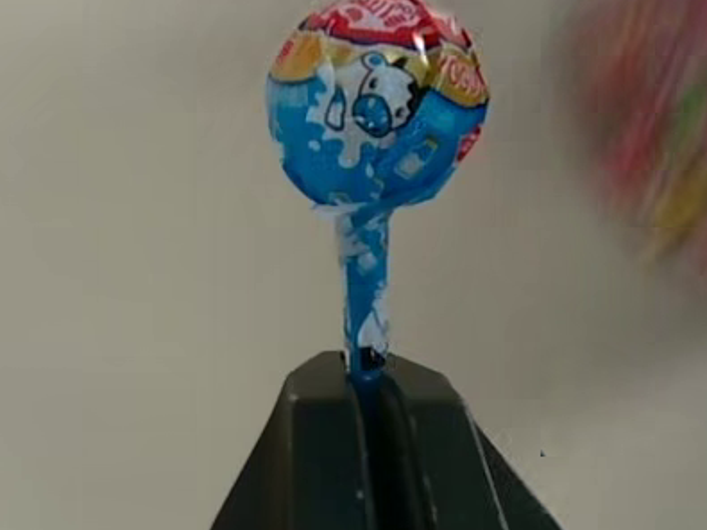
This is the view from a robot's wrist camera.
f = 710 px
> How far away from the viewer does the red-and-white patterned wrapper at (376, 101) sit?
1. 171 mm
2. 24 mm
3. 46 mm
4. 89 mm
4
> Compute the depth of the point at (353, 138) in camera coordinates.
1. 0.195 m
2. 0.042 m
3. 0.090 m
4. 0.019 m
3
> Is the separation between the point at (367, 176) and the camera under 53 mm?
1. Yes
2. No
2
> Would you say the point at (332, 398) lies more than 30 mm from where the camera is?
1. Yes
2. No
1
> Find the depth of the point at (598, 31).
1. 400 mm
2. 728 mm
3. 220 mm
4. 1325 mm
3
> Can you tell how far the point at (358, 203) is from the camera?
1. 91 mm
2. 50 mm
1
